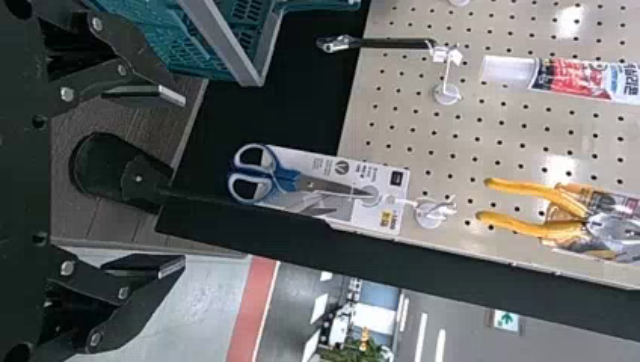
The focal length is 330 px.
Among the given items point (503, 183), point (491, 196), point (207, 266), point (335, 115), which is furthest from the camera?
point (207, 266)

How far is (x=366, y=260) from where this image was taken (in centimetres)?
46.1

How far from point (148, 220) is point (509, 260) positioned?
1.711 ft

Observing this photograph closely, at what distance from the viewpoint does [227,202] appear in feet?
1.583

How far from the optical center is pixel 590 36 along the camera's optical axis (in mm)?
436

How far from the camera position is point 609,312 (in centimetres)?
40.5

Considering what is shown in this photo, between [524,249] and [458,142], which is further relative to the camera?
[458,142]

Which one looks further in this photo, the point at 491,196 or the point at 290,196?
the point at 491,196

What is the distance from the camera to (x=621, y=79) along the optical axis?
349 millimetres

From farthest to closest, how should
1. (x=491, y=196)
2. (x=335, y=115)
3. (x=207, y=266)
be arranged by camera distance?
(x=207, y=266) → (x=335, y=115) → (x=491, y=196)

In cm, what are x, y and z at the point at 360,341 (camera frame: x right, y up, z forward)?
(40.0, -186.5, 374.7)

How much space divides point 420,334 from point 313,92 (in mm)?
3441

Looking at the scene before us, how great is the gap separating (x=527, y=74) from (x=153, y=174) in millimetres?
516

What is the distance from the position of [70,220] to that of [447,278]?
0.485 metres

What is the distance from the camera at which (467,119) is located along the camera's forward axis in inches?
17.87

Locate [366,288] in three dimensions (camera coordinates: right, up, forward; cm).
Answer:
(48.6, -130.4, 389.8)

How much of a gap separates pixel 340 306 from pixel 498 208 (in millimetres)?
3850

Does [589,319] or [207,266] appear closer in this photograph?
[589,319]

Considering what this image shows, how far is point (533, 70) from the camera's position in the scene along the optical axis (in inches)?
14.44

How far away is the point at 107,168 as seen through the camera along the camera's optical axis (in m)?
0.415

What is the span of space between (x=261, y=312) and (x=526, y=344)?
2.436 m

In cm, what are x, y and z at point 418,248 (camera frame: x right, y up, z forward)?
(13.0, -9.5, 45.4)

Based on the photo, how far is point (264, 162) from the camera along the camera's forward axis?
40.1 centimetres
